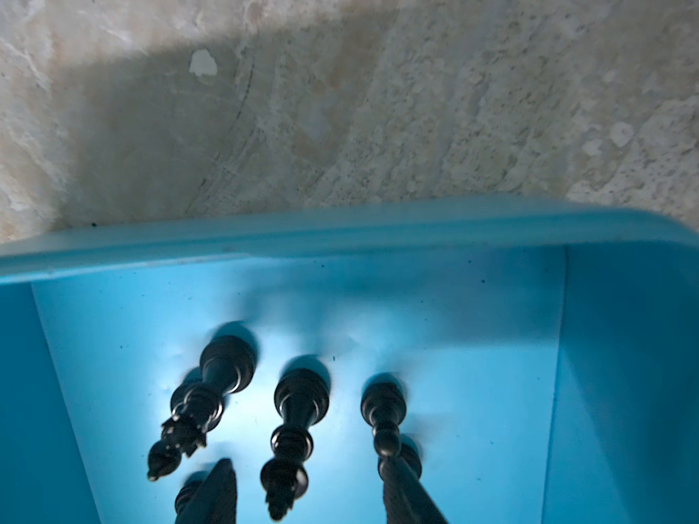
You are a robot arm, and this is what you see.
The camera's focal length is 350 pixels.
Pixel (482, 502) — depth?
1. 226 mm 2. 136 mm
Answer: 2
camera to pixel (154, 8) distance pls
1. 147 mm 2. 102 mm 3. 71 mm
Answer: 2
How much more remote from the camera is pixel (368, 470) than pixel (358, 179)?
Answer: 21 mm
